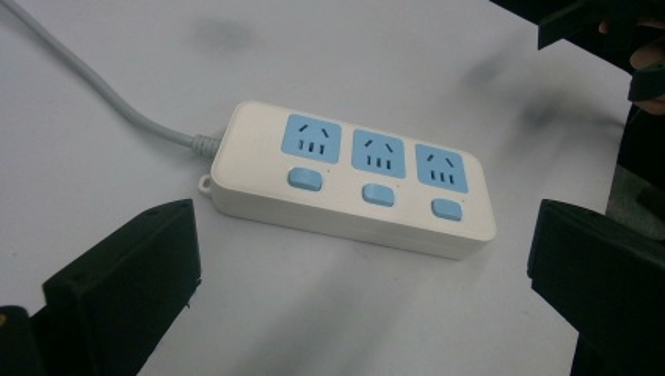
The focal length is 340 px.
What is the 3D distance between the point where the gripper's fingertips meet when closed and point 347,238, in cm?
9.6

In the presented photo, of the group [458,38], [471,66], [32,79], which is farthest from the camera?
[458,38]

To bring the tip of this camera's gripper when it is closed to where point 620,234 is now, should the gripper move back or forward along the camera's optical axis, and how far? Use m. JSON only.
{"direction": "back", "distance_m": 0.043}

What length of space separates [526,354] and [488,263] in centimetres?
5.5

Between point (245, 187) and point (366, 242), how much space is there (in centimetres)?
7.8

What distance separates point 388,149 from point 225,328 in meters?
0.14

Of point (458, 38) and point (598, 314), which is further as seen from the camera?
point (458, 38)

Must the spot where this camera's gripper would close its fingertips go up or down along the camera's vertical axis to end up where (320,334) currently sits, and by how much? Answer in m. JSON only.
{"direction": "down", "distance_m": 0.067}

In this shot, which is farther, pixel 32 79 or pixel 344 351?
pixel 32 79

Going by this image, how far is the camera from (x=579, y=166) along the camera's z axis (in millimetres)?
307

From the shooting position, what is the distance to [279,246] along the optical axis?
0.637ft

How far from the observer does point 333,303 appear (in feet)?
0.60

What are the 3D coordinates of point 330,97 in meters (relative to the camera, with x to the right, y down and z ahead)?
(-0.002, -0.075, 0.282)

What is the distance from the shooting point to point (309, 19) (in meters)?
0.35

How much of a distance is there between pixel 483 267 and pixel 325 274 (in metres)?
0.10

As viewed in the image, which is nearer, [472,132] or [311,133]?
[311,133]

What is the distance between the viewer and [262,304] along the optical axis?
0.17 meters

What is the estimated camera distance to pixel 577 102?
0.38m

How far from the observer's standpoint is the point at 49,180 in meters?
0.19

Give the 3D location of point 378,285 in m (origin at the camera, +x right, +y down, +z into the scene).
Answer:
(0.026, 0.056, 0.194)

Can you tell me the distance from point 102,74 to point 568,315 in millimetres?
296

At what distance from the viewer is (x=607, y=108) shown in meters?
0.38

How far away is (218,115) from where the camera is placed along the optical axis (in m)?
0.24

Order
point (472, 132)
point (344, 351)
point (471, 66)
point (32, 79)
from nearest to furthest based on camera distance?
point (344, 351) → point (32, 79) → point (472, 132) → point (471, 66)

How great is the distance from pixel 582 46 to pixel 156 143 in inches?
22.56

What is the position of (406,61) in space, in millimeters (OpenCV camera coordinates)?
(75, -128, 343)

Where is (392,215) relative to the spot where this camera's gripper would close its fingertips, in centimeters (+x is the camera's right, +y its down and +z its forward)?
(2.4, 0.7, 7.4)
